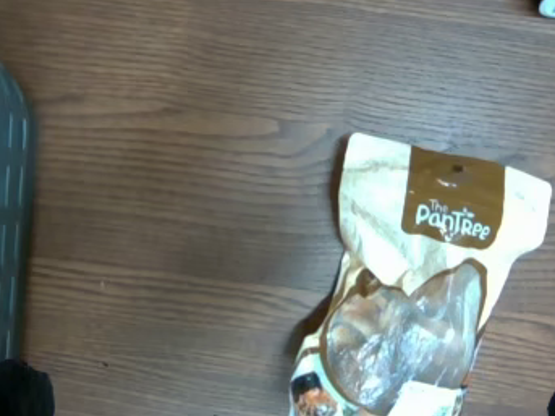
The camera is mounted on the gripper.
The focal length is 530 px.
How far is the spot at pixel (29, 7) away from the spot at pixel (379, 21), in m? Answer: I'd say 0.260m.
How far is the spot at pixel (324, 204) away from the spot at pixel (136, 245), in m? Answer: I'd say 0.144m.
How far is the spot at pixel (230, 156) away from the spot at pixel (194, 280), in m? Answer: I'd say 0.097m.
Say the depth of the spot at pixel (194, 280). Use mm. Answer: Close to 398mm.
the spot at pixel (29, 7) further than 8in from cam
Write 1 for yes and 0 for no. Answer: 1
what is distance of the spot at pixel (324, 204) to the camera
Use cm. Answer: Looks like 39.4cm.
